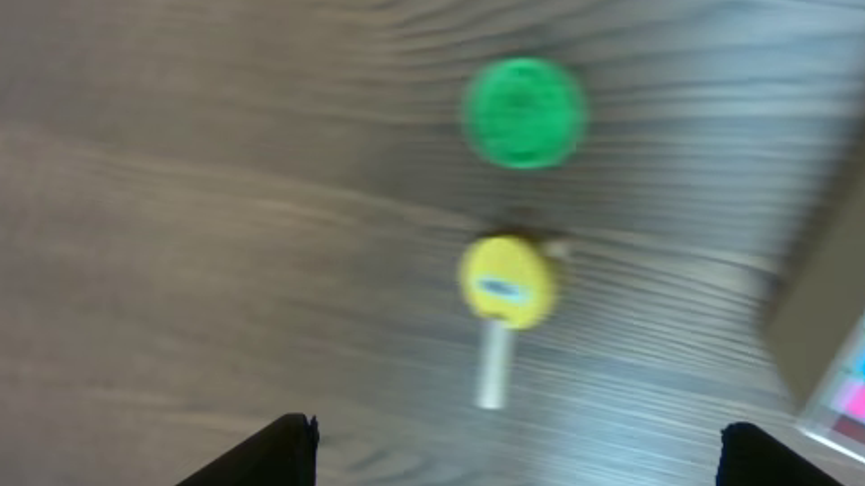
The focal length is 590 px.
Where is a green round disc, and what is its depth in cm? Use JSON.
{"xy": [524, 103], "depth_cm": 27.3}
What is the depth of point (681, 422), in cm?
32.7
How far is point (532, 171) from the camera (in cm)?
30.4
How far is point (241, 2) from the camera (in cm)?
30.6
